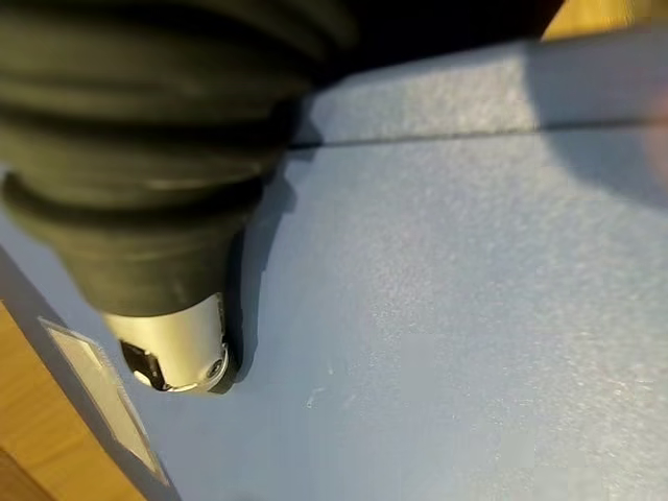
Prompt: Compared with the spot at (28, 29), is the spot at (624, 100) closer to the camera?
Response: Yep.

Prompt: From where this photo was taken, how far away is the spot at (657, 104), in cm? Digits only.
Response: 6.3

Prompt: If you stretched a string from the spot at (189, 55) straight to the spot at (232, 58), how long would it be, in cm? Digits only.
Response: 1.0

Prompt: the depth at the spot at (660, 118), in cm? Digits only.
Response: 6.2

